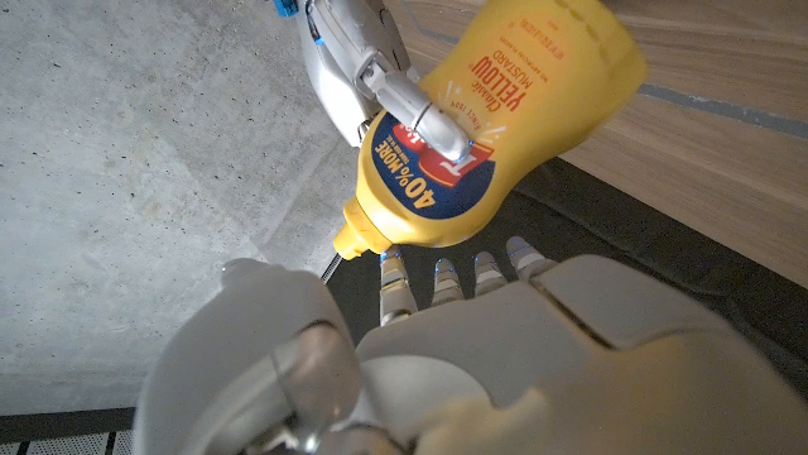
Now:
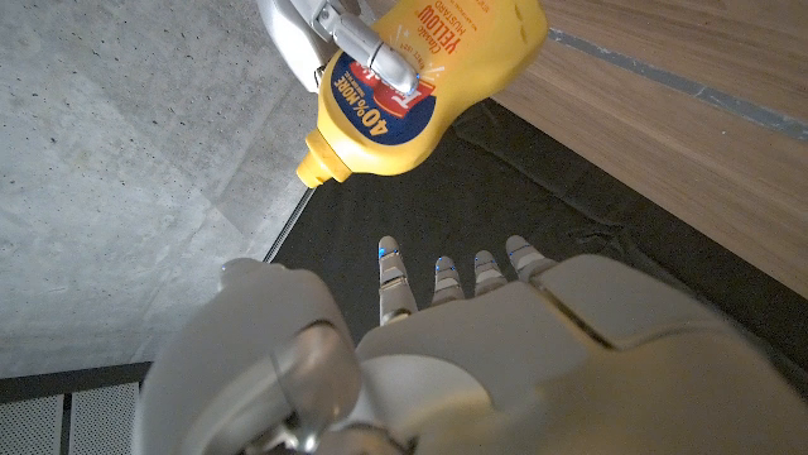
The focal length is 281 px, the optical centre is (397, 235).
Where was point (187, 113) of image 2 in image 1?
[244, 168]
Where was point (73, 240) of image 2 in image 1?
[137, 283]
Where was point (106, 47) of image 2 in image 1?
[184, 115]
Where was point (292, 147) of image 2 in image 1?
[336, 197]
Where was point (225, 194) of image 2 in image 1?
[271, 241]
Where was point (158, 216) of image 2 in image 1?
[210, 262]
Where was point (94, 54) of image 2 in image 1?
[173, 122]
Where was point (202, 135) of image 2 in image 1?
[256, 188]
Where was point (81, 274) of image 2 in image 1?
[139, 315]
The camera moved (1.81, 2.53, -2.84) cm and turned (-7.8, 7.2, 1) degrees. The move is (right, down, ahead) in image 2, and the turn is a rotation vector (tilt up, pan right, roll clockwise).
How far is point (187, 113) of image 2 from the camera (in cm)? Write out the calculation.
Match in image 1: (244, 168)
Lens distortion: small, but non-square pixels can throw off triangulation
Depth ≈ 74.6 cm
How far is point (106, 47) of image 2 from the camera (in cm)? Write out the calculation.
Match in image 1: (184, 115)
Lens distortion: small, but non-square pixels can throw off triangulation
Depth ≈ 60.0 cm
